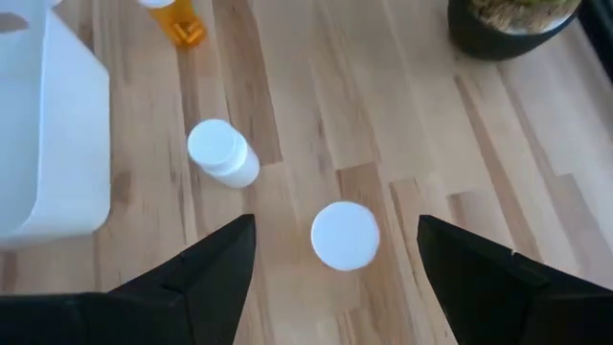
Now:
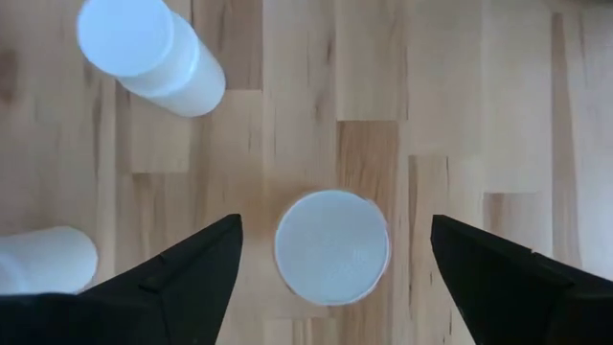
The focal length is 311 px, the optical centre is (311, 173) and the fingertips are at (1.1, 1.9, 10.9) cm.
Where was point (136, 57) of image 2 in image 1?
[219, 154]
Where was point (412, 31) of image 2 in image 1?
[369, 105]
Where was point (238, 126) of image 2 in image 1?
[272, 187]
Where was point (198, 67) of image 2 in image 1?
[247, 154]
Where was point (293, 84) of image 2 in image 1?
[302, 154]
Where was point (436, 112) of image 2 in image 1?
[398, 151]
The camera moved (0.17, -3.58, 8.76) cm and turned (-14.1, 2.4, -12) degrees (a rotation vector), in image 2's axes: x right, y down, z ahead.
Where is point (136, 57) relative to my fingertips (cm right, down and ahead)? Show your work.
Same point in image 1: (219, 154)
Lens distortion: small
Without the rotation = (219, 154) rotated by (14.1, -2.4, 12) degrees = (214, 52)
Disparity in x = 214 − 136 = 78 px
Pixels from centre = 214 − 311 = -97 px
Depth = (focal length × move right − pixels from centre × move ahead) / disparity = (311 × 0.17 − (-97) × 8.76) / 78 = (52.87 − (-849.72)) / 78 = 902.59 / 78 = 11.6 cm
Right of the camera = (x − centre x) × depth / focal length = (136 − 311) × 11.6 / 311 = -6.5 cm
Down from the camera = (y − centre y) × depth / focal length = (57 − 173) × 11.6 / 311 = -4.3 cm
Offset = (right, down, depth) − fingertips = (-6.5, -4.3, 11.6) − (1.1, 1.9, 10.9) = (-7.6, -6.2, 0.7) cm
Would closing now pinch that exact spot? no
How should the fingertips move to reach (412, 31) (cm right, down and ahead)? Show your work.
Same point in image 1: (369, 105)
Lens distortion: small
Without the rotation = (369, 105) rotated by (14.1, -2.4, 12) degrees = (382, 34)
Disparity in x = 382 − 412 = -30 px
Pixels from centre = 382 − 311 = 71 px
Depth = (focal length × move right − pixels from centre × move ahead) / disparity = (311 × 0.17 − 71 × 8.76) / (-30) = (52.87 − 621.96) / (-30) = -569.09 / (-30) = 19.0 cm
Right of the camera = (x − centre x) × depth / focal length = (412 − 311) × 19.0 / 311 = 6.2 cm
Down from the camera = (y − centre y) × depth / focal length = (31 − 173) × 19.0 / 311 = -8.7 cm
Offset = (right, down, depth) − fingertips = (6.2, -8.7, 19.0) − (1.1, 1.9, 10.9) = (5.1, -10.6, 8.1) cm
Would closing now pinch that exact spot? no
